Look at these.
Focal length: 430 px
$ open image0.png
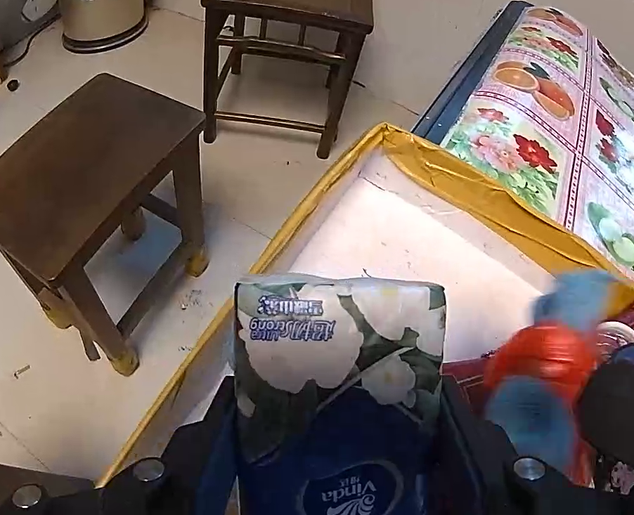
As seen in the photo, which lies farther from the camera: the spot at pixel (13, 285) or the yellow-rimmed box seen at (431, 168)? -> The spot at pixel (13, 285).
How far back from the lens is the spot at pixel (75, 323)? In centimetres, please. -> 70.5 cm.
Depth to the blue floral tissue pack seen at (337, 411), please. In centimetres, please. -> 9.6 cm.
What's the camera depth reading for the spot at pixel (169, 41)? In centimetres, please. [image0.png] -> 152.3 cm.
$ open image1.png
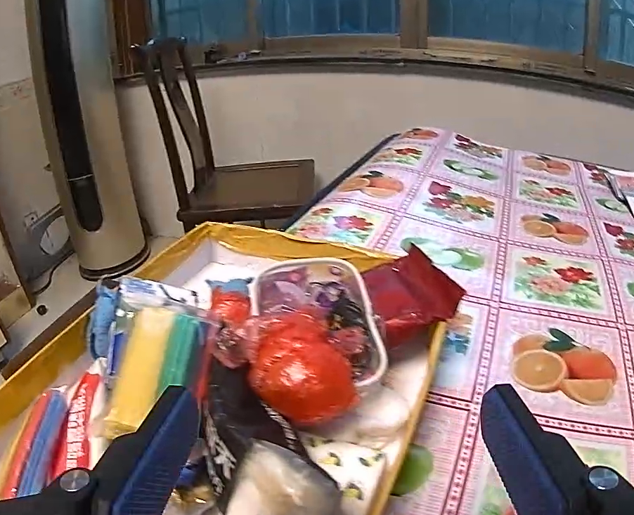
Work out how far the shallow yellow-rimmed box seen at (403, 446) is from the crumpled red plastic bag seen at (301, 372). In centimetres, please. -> 5.9 cm.
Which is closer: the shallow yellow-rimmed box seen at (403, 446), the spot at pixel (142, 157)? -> The shallow yellow-rimmed box seen at (403, 446).
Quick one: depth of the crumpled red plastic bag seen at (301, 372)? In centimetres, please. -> 18.9 cm.
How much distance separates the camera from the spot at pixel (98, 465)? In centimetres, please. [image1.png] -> 7.7 cm.
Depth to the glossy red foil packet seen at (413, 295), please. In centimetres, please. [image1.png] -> 28.4 cm.
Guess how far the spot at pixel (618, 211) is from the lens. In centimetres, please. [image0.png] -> 30.1 cm.
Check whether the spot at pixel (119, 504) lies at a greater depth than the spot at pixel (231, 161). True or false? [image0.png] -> False.
